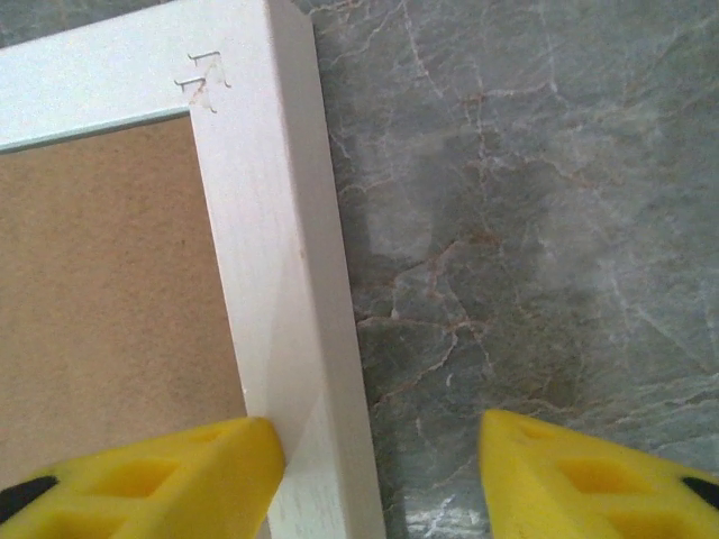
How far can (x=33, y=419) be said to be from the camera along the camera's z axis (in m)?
0.12

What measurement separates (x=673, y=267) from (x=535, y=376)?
3.6 cm

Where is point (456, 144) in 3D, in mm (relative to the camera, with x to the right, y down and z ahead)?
(20, -26, 94)

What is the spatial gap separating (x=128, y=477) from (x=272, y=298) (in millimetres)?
38

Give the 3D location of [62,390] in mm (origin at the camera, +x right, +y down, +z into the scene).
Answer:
(-83, 34, 119)

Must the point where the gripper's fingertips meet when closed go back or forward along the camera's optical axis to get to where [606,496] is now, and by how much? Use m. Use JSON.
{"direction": "back", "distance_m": 0.034}

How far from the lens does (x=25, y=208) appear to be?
0.11 meters

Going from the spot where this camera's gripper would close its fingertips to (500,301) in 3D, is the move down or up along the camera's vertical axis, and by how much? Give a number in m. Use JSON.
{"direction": "up", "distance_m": 0.027}

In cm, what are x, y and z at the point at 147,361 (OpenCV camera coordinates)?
(-5.4, 2.4, 10.9)

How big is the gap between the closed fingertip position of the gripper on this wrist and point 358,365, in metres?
0.02

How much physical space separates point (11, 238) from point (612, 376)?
15.1cm

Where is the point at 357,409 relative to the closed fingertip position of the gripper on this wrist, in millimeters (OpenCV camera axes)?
(-2, -2, 9)

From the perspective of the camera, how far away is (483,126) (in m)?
0.09

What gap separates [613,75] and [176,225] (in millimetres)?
98

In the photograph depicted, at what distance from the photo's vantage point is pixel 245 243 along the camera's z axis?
84mm

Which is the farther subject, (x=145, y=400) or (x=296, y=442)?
(x=145, y=400)

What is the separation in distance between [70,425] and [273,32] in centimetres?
11.6

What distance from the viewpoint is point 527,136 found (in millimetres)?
90

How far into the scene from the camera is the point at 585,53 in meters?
0.09

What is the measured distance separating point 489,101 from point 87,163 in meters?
0.09

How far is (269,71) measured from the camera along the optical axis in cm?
7.7

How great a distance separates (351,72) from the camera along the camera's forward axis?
0.10 meters

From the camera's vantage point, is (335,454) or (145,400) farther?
(145,400)

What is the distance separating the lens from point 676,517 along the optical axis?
5.7cm
